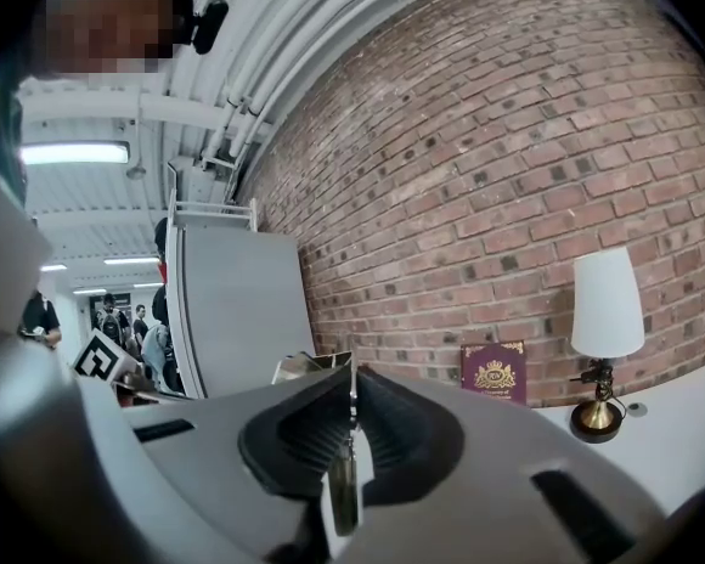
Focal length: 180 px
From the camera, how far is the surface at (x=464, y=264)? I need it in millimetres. 446 millimetres
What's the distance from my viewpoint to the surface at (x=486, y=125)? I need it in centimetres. 33.8 centimetres
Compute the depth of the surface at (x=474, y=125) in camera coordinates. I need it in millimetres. 360 millimetres
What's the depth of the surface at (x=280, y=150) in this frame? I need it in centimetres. 111.5 centimetres
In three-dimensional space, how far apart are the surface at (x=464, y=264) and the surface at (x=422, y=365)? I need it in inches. 13.6 inches
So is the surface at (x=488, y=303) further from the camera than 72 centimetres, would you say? no
